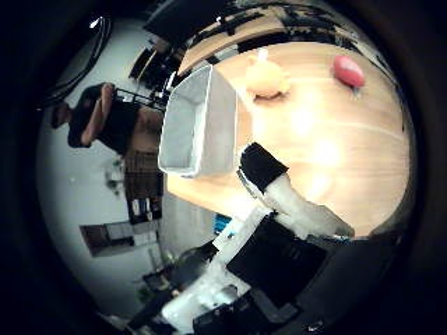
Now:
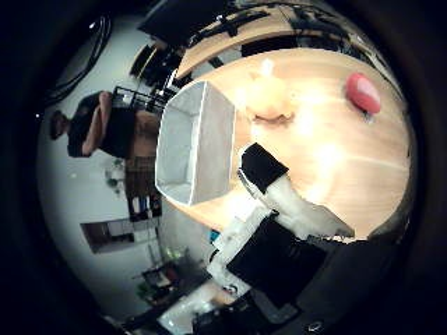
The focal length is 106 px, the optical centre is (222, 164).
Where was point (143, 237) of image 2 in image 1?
[143, 241]
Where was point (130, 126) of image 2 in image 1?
[131, 120]
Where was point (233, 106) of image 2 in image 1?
[235, 91]
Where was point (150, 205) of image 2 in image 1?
[150, 208]
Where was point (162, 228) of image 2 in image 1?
[162, 230]
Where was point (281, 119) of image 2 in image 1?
[279, 97]
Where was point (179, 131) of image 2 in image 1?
[183, 117]
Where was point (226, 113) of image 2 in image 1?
[229, 96]
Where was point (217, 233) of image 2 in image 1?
[221, 218]
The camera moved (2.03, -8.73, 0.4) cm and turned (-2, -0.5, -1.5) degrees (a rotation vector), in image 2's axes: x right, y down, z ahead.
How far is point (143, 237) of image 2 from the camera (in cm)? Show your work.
Match in image 1: (143, 241)
Lens distortion: too large to triangulate
Depth ≈ 218.0 cm
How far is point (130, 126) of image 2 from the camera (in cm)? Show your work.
Match in image 1: (131, 120)
Lens distortion: too large to triangulate
Depth ≈ 61.1 cm
